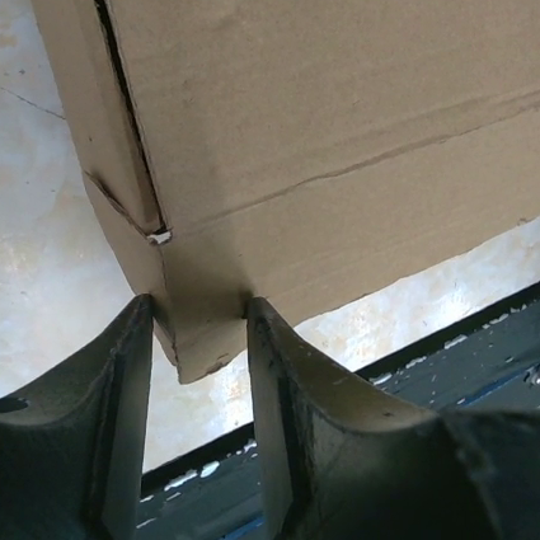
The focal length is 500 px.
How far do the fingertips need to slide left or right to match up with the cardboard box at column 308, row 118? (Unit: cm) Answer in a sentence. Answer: Centering the tool tip on the cardboard box at column 308, row 118 calls for a sideways translation of 2.7 cm right.
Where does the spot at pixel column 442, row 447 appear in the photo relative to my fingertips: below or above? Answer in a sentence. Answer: The spot at pixel column 442, row 447 appears below the fingertips in the photo.
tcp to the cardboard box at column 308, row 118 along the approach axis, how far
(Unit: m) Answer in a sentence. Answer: Counting only the direction the gripper points, the cardboard box at column 308, row 118 is ahead of the jaw tips by 0.031 m.
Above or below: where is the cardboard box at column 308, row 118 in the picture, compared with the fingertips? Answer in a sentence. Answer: The cardboard box at column 308, row 118 appears above the fingertips in the picture.
